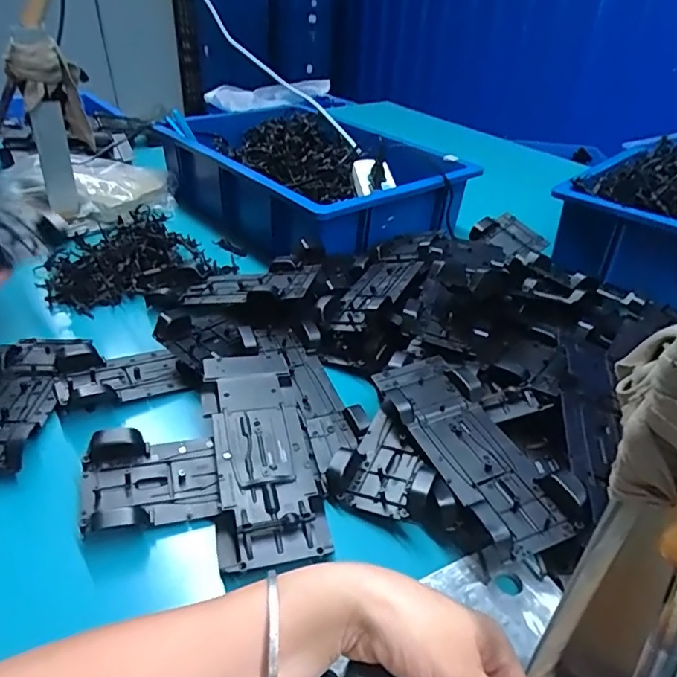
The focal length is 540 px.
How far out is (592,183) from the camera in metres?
0.701

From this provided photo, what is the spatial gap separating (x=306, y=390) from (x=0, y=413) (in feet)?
0.860

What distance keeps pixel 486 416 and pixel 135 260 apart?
1.456 feet

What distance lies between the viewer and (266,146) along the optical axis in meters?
0.860

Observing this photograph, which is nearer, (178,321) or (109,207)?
(178,321)

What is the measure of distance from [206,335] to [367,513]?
25.7cm

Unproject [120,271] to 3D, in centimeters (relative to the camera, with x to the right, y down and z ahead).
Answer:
(-25.7, -7.9, 64.0)

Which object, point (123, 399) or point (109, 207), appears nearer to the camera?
point (123, 399)

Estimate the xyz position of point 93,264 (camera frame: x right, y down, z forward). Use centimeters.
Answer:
(-29.1, -8.8, 64.5)

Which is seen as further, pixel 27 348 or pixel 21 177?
pixel 21 177

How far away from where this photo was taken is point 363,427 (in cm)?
46.8

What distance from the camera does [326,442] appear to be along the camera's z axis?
0.455m

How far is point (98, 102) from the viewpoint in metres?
1.267

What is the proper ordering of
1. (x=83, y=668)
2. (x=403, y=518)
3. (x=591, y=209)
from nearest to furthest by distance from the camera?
(x=83, y=668)
(x=403, y=518)
(x=591, y=209)

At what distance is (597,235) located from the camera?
0.703m

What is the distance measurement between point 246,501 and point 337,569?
0.432 ft

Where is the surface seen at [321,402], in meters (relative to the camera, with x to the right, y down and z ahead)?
(-0.016, 0.060, 0.510)

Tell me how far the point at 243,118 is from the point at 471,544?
0.769 m

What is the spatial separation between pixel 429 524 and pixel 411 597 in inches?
5.08

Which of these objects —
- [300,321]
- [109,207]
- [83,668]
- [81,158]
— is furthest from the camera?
[81,158]

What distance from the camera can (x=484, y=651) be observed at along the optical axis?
0.855 feet

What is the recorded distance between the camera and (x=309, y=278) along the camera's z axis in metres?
0.597

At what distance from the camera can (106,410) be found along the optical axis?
48.1 cm
